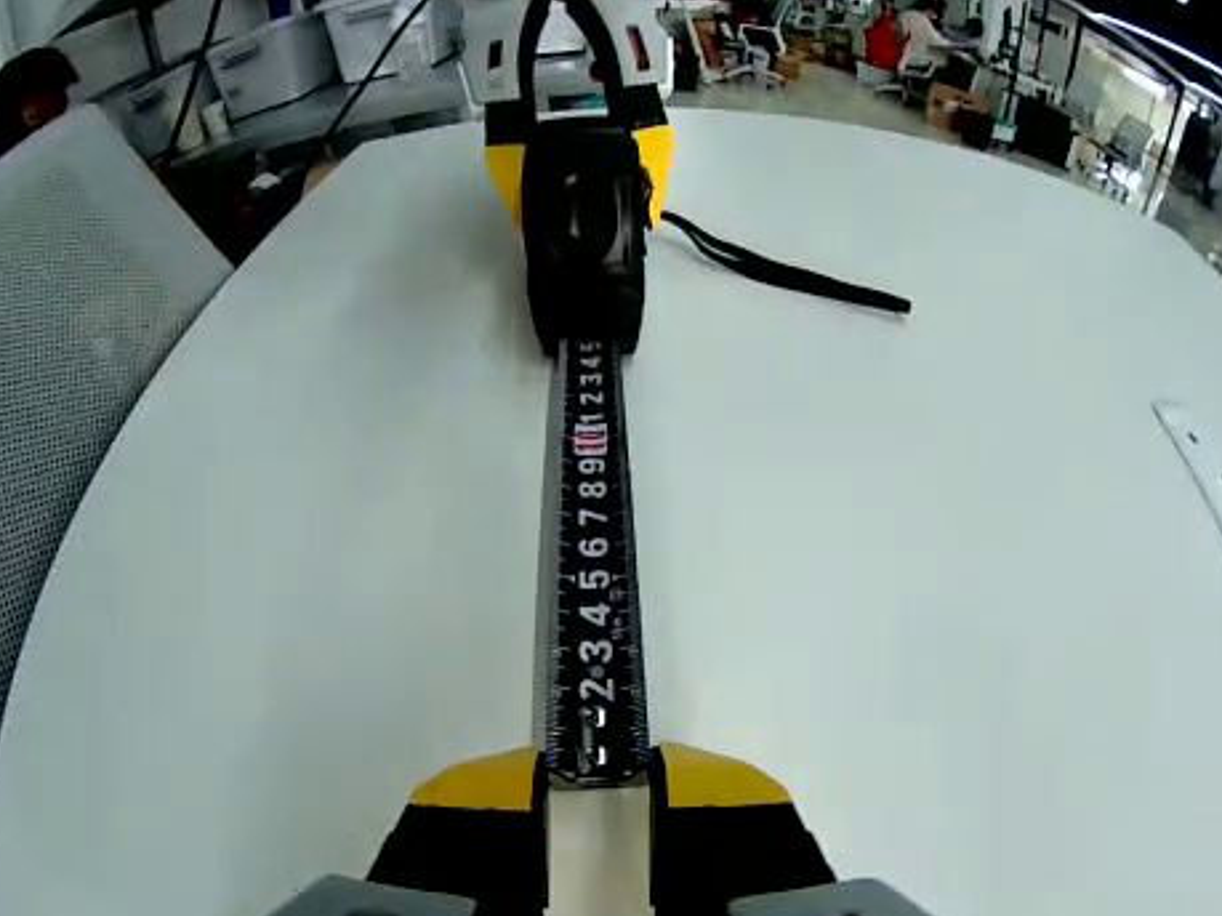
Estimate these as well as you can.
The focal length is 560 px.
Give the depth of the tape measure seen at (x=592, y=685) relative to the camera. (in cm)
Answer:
12.9 cm.
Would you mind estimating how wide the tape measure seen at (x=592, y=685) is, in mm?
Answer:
23 mm.
